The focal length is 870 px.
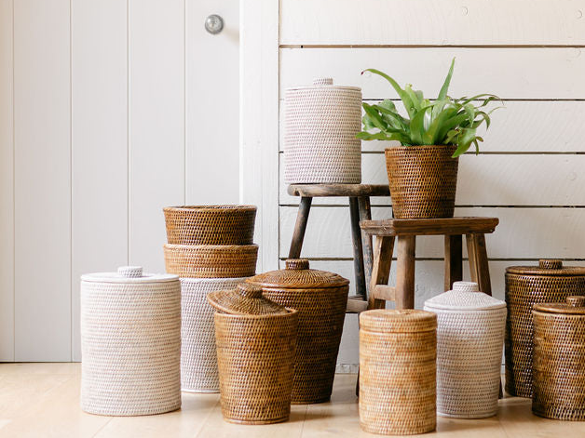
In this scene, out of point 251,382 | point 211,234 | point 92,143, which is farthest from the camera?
point 92,143

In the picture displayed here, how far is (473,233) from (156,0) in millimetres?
1247

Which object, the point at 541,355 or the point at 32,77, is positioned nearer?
the point at 541,355

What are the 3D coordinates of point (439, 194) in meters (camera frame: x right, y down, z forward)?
(0.38, -0.06, 2.21)

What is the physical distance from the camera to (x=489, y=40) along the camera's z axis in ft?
8.42

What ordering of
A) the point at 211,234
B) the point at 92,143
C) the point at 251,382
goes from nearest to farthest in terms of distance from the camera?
the point at 251,382, the point at 211,234, the point at 92,143

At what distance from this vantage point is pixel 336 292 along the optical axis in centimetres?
218

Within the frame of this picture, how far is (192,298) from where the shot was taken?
2.30 meters

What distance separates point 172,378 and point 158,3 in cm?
123

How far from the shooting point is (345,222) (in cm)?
262

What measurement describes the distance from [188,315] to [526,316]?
882 millimetres

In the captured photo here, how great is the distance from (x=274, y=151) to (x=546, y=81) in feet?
2.78

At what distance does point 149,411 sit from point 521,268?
39.4 inches

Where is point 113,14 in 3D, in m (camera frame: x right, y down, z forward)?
(-0.55, -0.63, 2.73)

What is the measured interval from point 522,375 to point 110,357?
104cm

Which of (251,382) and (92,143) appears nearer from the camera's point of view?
(251,382)

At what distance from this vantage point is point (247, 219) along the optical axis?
238 centimetres

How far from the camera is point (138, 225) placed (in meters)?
2.75

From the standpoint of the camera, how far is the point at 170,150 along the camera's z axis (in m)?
2.74

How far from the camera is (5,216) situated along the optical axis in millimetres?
2770

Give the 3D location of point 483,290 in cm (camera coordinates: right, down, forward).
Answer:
(51, 19, 226)

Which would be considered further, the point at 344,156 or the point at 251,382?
the point at 344,156

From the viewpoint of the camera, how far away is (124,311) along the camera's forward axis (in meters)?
2.04
